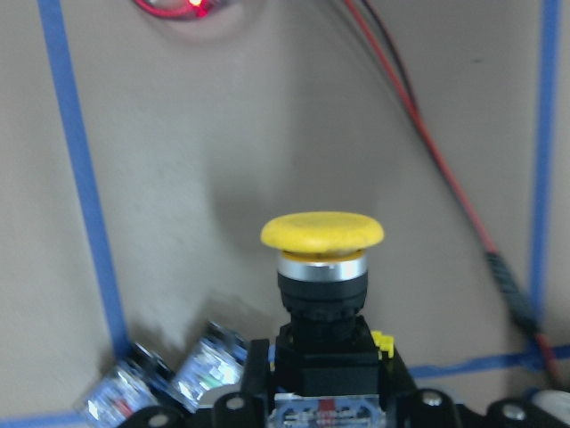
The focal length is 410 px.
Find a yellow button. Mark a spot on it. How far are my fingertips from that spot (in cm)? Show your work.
Where the fingertips would meet: pixel (319, 363), depth ≈ 16.0 cm
Yellow button: pixel (321, 232), depth ≈ 13.6 cm
Forward = object depth - fingertip depth = 13.6 - 16.0 = -2.4 cm
Right of the fingertips ≈ -0.1 cm
Down from the fingertips ≈ -5.2 cm
Straight-line distance = √(forward² + right² + down²) = √((-2.4)² + (-0.1)² + (-5.2)²) = 5.7 cm
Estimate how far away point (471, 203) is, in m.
0.23
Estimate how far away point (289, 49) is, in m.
0.20
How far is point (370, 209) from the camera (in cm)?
22.7
